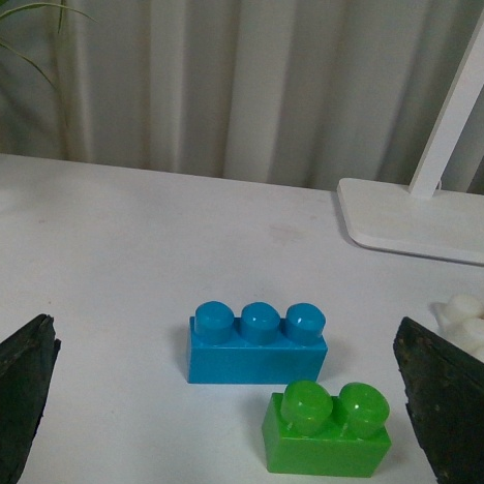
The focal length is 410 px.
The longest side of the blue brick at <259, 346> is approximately 96 mm.
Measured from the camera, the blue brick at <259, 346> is 283 mm away.
